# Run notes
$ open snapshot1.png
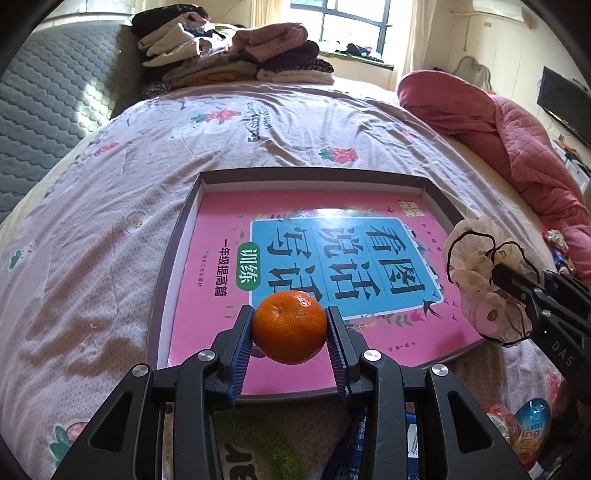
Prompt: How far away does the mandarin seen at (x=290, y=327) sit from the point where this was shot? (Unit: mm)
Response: 98 mm

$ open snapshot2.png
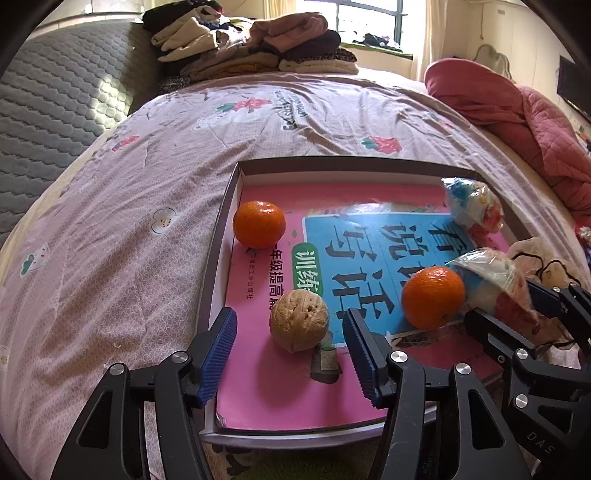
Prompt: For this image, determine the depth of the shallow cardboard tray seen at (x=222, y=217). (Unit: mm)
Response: 162 mm

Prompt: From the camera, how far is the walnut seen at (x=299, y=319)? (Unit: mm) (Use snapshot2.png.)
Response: 109 mm

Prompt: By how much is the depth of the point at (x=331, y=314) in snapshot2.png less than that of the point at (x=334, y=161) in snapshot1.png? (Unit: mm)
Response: 189 mm

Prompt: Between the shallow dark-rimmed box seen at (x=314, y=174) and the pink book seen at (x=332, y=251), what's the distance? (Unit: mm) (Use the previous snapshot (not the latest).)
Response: 107 mm

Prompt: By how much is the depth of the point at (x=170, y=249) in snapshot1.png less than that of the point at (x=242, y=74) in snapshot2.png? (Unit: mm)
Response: 642 mm

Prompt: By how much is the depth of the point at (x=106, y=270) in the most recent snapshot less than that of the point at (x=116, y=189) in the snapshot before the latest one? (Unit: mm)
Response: 92 mm

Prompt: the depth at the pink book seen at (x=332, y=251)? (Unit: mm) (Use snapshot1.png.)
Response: 203 mm

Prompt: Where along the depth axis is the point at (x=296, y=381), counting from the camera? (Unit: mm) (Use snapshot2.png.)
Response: 112 mm

